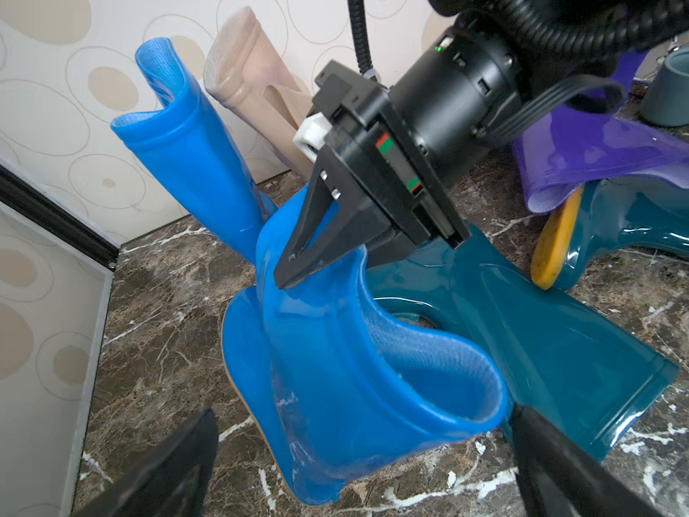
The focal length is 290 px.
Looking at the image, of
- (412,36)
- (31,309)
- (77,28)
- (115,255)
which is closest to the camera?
(77,28)

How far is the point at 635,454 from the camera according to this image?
9.57 inches

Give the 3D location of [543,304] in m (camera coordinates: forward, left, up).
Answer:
(0.299, -0.214, -0.046)

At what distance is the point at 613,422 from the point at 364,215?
11.66 inches

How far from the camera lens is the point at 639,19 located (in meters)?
0.088

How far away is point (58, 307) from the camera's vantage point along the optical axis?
508 mm

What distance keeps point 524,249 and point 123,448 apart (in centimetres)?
55.6

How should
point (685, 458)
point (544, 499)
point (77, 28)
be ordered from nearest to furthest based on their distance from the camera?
point (544, 499) → point (685, 458) → point (77, 28)

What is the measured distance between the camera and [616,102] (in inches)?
5.28

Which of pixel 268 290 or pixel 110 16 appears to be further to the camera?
pixel 110 16

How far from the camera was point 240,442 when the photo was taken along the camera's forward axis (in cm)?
34.1

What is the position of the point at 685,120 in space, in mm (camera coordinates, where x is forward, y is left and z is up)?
(398, -507, 192)

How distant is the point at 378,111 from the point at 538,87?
0.077 m

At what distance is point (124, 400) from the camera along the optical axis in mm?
412

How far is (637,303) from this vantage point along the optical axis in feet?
0.996

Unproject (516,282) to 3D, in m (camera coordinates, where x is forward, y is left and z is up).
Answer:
(0.318, -0.196, -0.025)

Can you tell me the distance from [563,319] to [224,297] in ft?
1.456

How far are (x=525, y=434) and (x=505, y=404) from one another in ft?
0.113

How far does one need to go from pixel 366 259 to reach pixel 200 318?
0.384 m

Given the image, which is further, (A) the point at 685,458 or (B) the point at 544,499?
(A) the point at 685,458

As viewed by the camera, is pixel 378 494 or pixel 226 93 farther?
pixel 378 494

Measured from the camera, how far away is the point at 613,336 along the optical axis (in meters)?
0.271

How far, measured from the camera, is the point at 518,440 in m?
0.089
